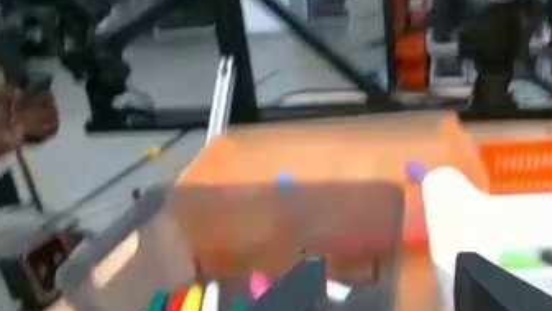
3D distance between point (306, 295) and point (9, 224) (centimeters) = 293
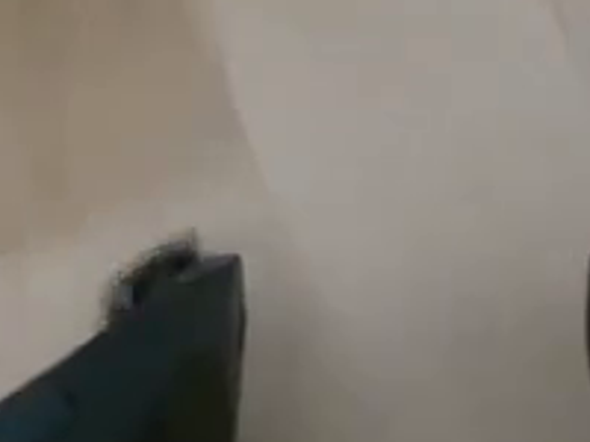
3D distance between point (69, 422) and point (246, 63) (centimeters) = 8
